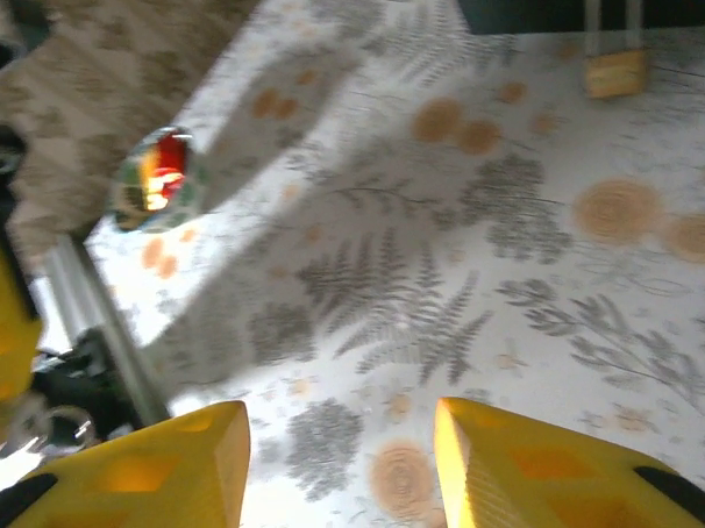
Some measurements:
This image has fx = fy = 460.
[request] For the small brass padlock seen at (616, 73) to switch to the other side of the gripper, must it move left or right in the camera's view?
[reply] left
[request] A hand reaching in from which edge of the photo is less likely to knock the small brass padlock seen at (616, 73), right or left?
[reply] left
